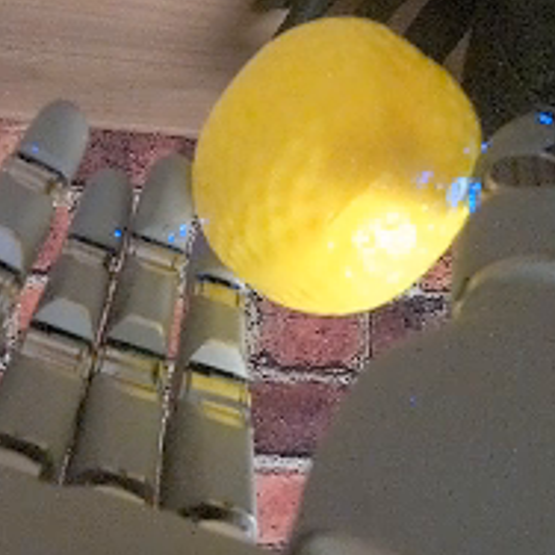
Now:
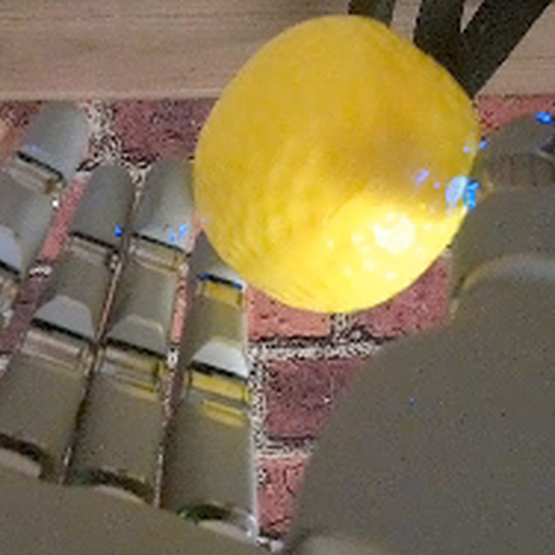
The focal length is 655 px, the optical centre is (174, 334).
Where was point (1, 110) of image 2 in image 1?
out of view
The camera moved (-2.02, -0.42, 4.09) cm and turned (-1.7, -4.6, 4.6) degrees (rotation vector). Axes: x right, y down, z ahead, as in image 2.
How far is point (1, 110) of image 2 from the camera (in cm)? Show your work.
Same point in image 1: out of view, so can't triangulate
Depth: about 51.6 cm
